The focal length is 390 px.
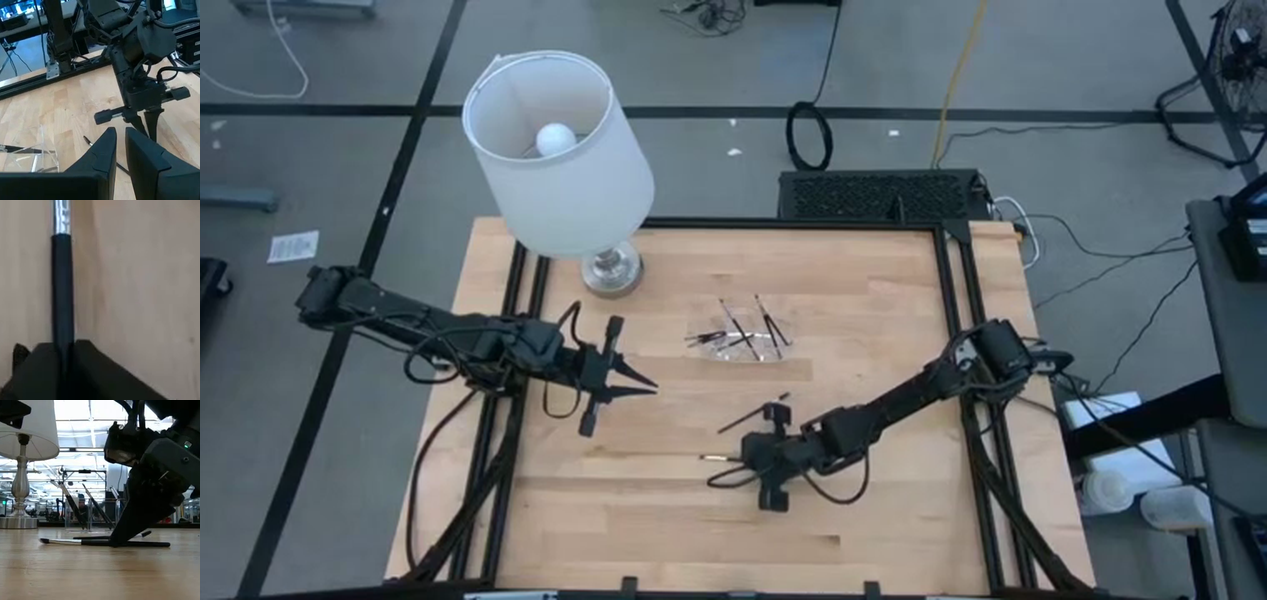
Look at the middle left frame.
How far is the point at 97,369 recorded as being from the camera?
6.9 cm

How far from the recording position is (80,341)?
0.08 m

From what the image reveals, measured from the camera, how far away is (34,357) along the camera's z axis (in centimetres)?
7.1

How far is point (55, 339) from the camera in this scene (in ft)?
0.28

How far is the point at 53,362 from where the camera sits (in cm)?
7.2

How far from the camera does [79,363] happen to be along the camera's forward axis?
0.07 meters
